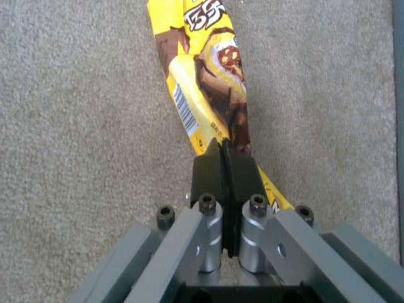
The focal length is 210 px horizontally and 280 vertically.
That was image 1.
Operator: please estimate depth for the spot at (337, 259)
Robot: approx. 64 mm
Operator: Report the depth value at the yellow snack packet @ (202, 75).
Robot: approx. 156 mm
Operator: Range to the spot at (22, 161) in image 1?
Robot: approx. 160 mm
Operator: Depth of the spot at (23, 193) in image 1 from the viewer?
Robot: approx. 158 mm
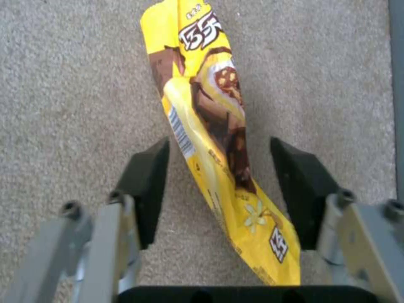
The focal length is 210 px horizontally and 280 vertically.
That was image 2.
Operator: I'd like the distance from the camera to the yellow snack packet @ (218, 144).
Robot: approx. 148 mm
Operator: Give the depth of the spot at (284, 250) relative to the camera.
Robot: approx. 154 mm
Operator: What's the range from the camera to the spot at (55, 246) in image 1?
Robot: approx. 159 mm
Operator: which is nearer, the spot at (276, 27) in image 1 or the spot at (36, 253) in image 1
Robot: the spot at (36, 253) in image 1
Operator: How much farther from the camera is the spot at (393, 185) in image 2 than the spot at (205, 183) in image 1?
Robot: 118 mm
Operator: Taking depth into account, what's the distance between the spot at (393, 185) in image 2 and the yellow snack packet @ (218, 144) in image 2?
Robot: approx. 219 mm
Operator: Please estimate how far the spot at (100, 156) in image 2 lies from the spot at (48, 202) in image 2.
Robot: approx. 45 mm
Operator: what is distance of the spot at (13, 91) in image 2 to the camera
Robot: approx. 158 mm
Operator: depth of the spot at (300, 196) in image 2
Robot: approx. 100 mm
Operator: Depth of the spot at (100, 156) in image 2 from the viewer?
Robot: approx. 168 mm
